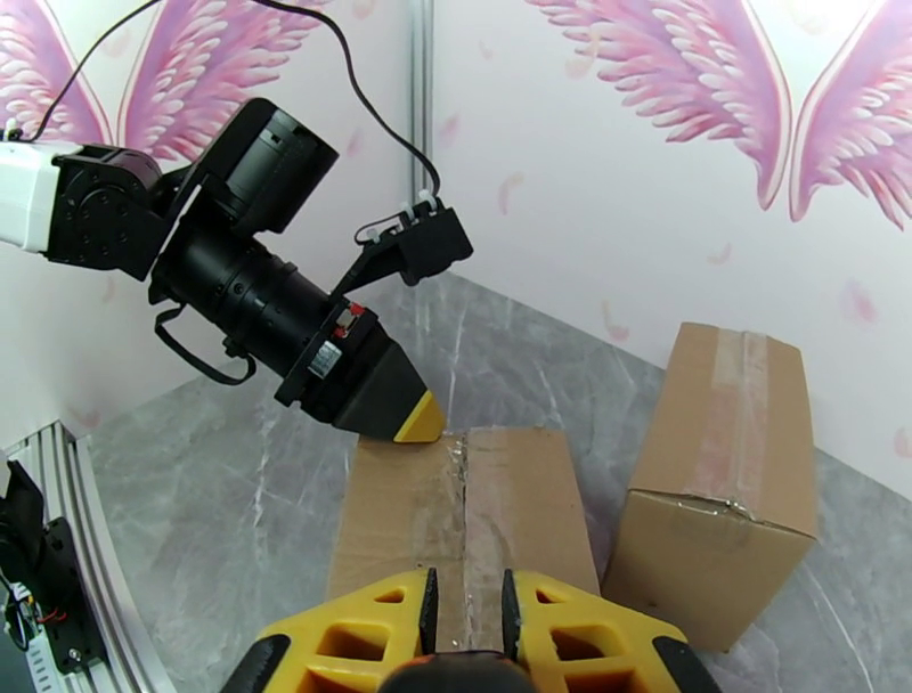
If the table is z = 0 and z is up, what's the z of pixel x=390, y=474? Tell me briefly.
Its height is 6.7 inches.
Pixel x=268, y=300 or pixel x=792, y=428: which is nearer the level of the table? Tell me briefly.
It's pixel x=792, y=428.
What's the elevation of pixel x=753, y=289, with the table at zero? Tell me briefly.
It's 6.3 inches up.
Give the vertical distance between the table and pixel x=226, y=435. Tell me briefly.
Its height is 0.0 inches.
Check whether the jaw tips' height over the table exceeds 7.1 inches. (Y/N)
Y.
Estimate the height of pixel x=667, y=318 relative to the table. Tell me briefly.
Its height is 2.9 inches.
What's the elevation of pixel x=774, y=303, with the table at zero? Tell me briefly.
Its height is 6.0 inches.
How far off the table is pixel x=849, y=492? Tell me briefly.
It's 0.0 inches up.
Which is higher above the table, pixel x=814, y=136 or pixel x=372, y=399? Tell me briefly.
Pixel x=814, y=136 is higher.
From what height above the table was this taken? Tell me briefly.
It's 14.6 inches up.
